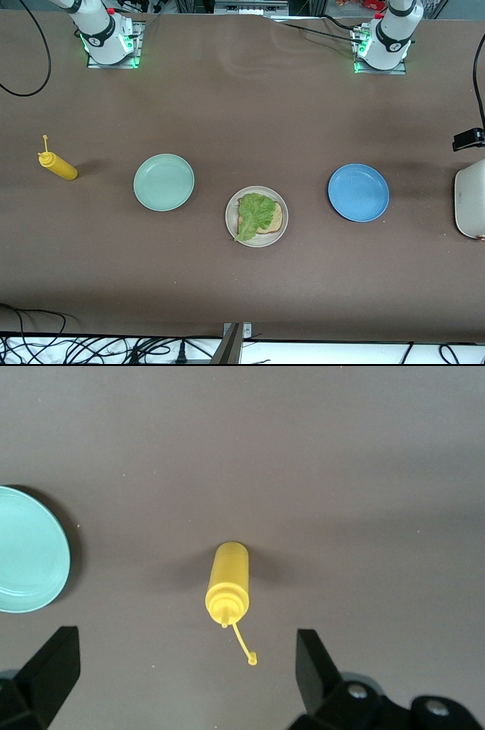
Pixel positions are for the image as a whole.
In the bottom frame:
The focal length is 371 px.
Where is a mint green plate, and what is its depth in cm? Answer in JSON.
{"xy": [3, 549], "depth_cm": 55.7}
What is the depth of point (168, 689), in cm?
60.5
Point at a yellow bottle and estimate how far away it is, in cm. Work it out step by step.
Location: (228, 582)
Edge pixels: (205, 606), (249, 602)
Size in the image = sqrt((249 - 205)^2 + (606 - 602)^2) = 44 px
Physical size: about 4.8 cm
Distance = focal length * physical size / size in the image = 371 * 4.8 / 44 = 40.5 cm
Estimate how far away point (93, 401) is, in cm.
49.5
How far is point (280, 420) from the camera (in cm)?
48.1
